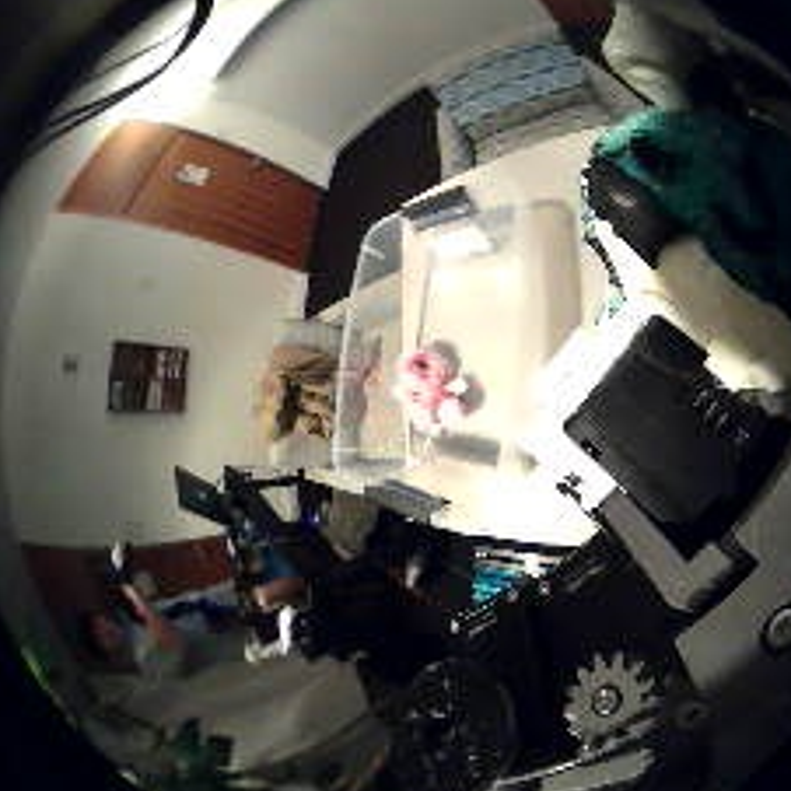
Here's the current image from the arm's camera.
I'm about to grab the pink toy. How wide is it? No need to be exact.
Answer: The real width of the pink toy is roughly 4 inches.
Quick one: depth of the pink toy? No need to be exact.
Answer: The z-distance from the camera to the pink toy is 18 inches.
